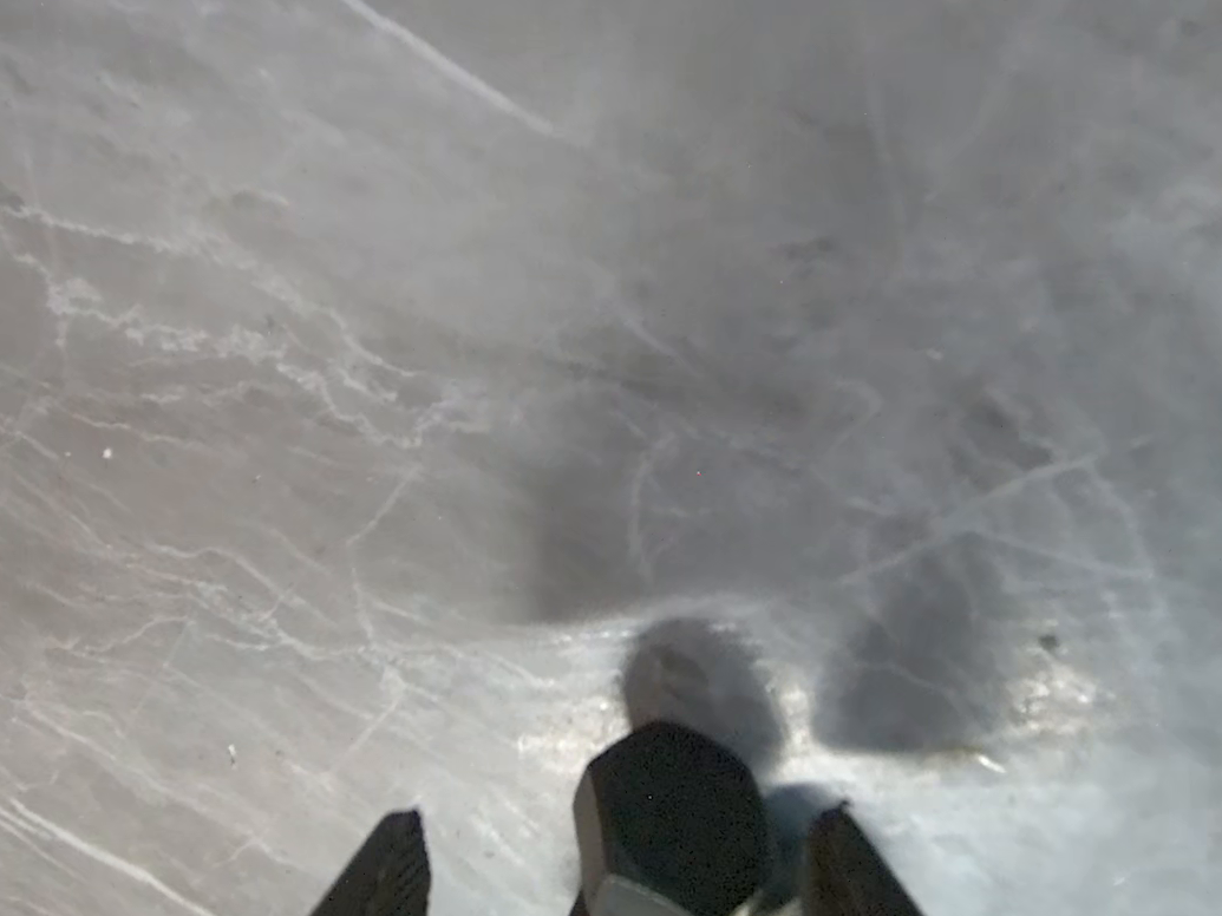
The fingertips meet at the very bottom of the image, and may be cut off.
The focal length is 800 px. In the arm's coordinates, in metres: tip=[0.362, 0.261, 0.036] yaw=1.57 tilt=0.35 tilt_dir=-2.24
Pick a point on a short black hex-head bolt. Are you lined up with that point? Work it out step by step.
Short black hex-head bolt: at (675, 846)
Going straight down, the gripper lands at: (625, 852)
Offset right in the picture ≈ 0.006 m
Offset up in the picture ≈ 0.000 m
Picture right, in the arm's axes = (cos(yaw), sin(yaw)) = (cos(1.57), sin(1.57)) = (0.001, 1.000)
Picture up, in the arm's axes = (-sin(yaw), cos(yaw)) = (-1.000, 0.001)
Move = offset right × picture right + offset up × picture up = 0.006 × (0.001, 1.000) + 0.000 × (-1.000, 0.001) = (0.000, 0.006) m
New position = tip + move = (0.362, 0.261) + (0.000, 0.006) = (0.362, 0.267) m
Distance to move = √(0.000² + 0.006²) = 0.006 m
Lined up (within 0.02 m)? 0.006 < 0.02, so yes
